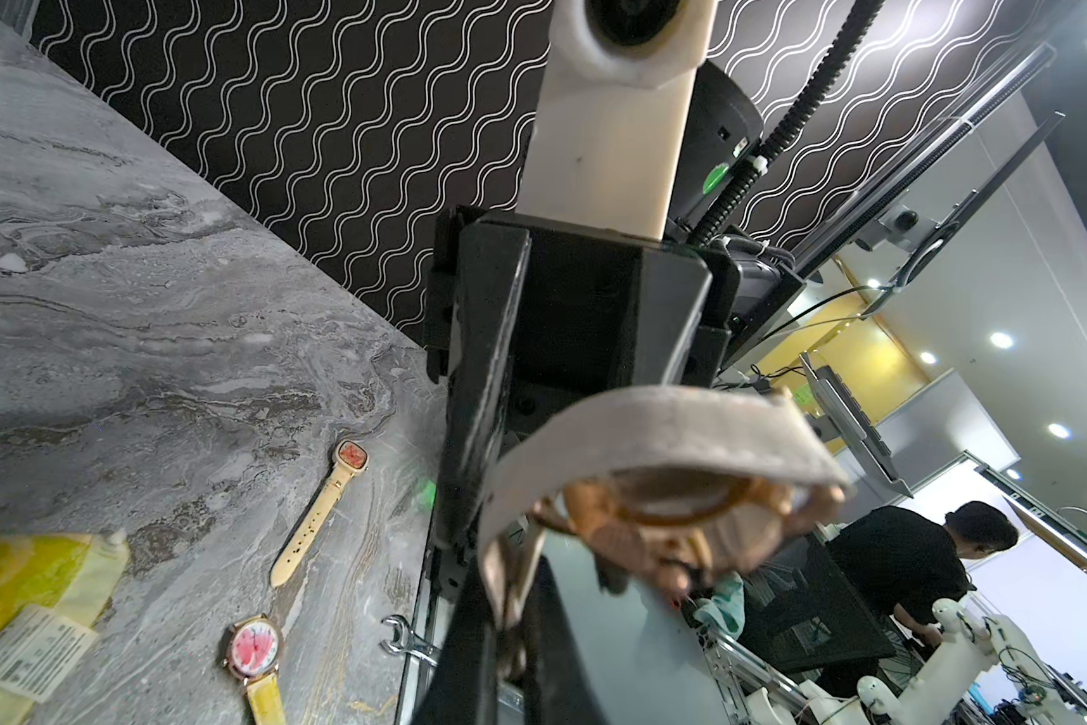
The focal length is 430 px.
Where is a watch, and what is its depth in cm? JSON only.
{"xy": [350, 457], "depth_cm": 42.2}
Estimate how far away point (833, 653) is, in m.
1.26
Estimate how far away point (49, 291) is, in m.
0.33
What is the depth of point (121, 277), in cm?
39.1
